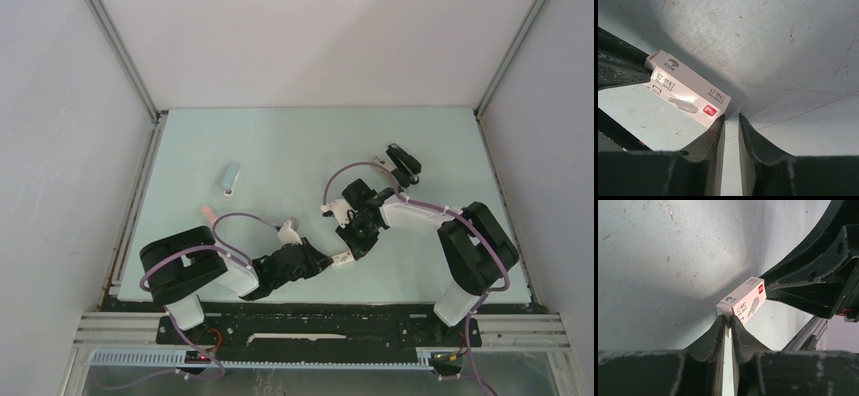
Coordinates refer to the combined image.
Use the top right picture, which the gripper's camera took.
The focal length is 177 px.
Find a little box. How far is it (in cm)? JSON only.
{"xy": [687, 96], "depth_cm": 12.2}
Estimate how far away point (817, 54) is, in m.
0.107
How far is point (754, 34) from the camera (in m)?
0.107
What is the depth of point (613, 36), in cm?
10.2
